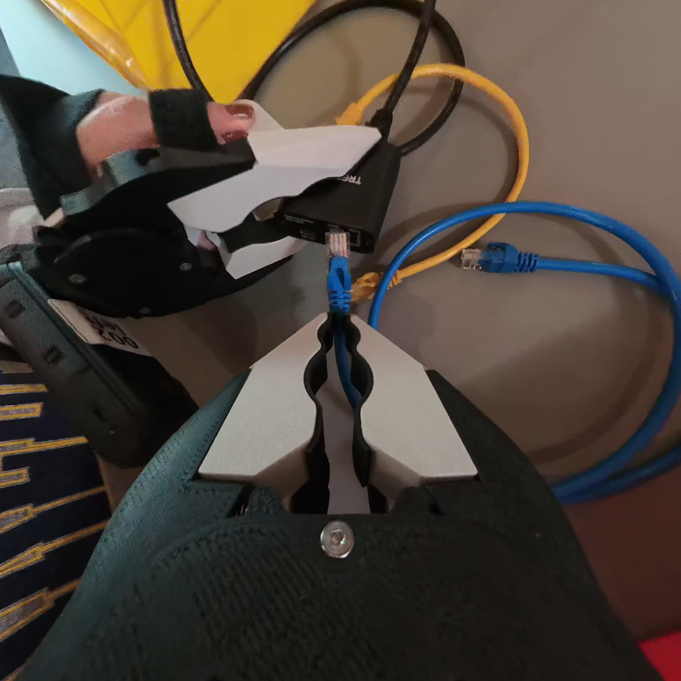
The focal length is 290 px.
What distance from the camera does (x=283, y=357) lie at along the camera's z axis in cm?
10.2

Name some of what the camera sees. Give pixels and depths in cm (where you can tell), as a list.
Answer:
- yellow bin (206,40): 19.0 cm
- yellow ethernet cord (519,123)
- blue ethernet cord (338,282)
- black cable (416,55)

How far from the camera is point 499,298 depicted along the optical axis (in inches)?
6.71

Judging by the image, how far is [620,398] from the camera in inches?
5.91

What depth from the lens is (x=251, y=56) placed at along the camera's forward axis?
218 millimetres

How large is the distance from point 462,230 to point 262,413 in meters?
0.167

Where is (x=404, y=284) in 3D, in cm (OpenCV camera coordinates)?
(4.2, -3.6, 18.5)

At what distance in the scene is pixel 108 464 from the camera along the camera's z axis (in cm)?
20.2

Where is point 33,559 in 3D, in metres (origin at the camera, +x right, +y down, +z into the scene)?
(-0.163, 0.116, 0.152)

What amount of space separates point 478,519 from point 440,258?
0.146 m

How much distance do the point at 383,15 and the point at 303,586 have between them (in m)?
0.329

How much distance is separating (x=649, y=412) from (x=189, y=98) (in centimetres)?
25.6

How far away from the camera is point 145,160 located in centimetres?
10.5

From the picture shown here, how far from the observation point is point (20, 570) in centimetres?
14.6

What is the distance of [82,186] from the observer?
120mm

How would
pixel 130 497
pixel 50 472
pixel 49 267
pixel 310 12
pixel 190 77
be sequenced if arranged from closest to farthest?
pixel 130 497, pixel 49 267, pixel 190 77, pixel 50 472, pixel 310 12

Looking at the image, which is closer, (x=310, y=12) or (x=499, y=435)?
(x=499, y=435)

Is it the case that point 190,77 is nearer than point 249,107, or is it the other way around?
point 249,107
